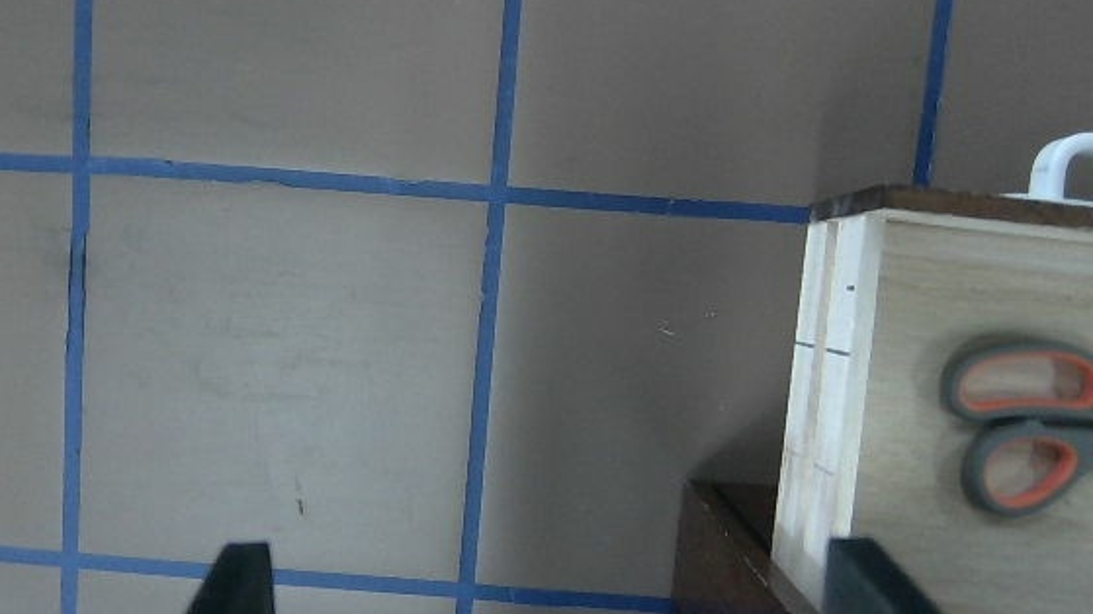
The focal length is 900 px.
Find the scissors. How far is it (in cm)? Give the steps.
Pixel: (1025, 390)
Edges: (1017, 341), (1017, 515)
Apparent size = 515 - 341 = 174 px
Real size ≈ 7.7 cm
Depth = focal length * real size / apparent size = 900 * 7.7 / 174 = 39.8 cm
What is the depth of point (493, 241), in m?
0.522
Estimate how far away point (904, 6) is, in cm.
50.9
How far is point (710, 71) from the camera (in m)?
0.512
